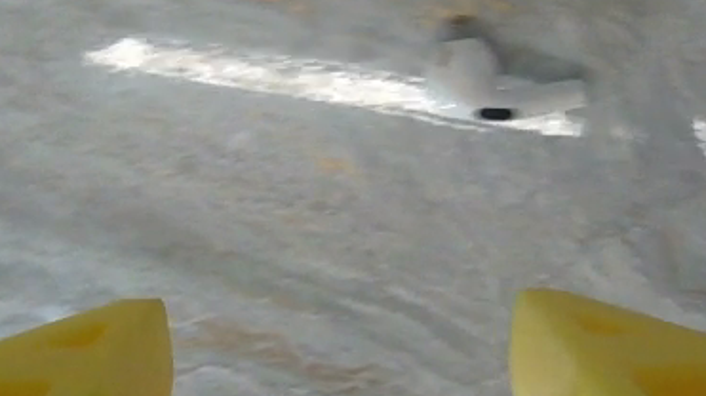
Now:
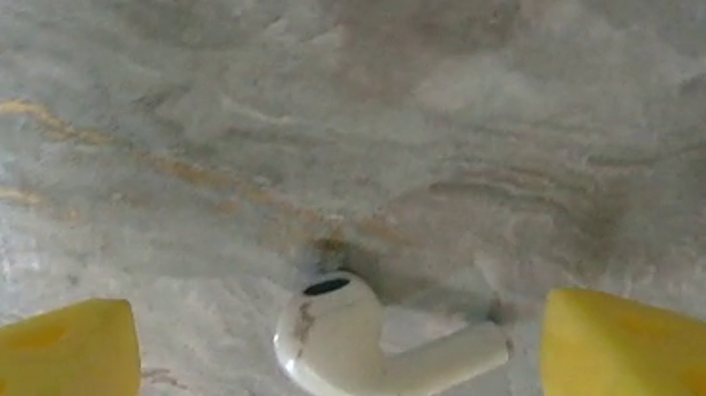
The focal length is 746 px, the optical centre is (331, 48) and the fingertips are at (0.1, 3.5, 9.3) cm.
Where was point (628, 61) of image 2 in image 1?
out of view
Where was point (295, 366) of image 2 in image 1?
[437, 103]
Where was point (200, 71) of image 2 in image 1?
out of view
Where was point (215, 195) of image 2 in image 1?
out of view
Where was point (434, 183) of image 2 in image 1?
out of view
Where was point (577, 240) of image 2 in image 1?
[625, 0]
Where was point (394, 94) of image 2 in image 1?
out of view
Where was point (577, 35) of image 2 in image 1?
out of view
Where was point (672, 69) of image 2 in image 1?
out of view
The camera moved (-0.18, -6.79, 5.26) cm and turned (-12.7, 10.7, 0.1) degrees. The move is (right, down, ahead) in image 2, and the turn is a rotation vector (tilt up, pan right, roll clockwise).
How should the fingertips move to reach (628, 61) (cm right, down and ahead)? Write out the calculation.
Match in image 1: out of view, so can't triangulate
Depth ~ 7.9 cm
Right of the camera = (x - centre x) * depth / focal length = (628 - 331) * 7.9 / 746 = 3.1 cm
Down from the camera = (y - centre y) * depth / focal length = (61 - 48) * 7.9 / 746 = 0.1 cm
Offset = (right, down, depth) - fingertips = (3.1, 0.1, 7.9) - (0.1, 3.5, 9.3) = (3.0, -3.4, -1.4) cm
Would closing now pinch that exact spot? no
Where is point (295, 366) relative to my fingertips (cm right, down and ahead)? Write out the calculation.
Match in image 1: (437, 103)
Lens distortion: small
Corrected for the turn = (437, 103) rotated by (12.7, -10.7, -0.1) degrees = (297, -64)
Disparity in y = -64 - 366 = -430 px
Pixels from centre = -64 - 48 = -112 px
Depth = (focal length * move down - pixels from centre * move ahead) / disparity = (746 * (-6.79) - (-112) * 5.26) / (-430) = (-5065.34 - (-589.12)) / (-430) = -4476.22 / (-430) = 10.4 cm
Right of the camera = (x - centre x) * depth / focal length = (295 - 331) * 10.4 / 746 = -0.5 cm
Down from the camera = (y - centre y) * depth / focal length = (366 - 48) * 10.4 / 746 = 4.4 cm
Offset = (right, down, depth) - fingertips = (-0.5, 4.4, 10.4) - (0.1, 3.5, 9.3) = (-0.6, 0.9, 1.1) cm
Would closing now pinch that exact spot? maybe
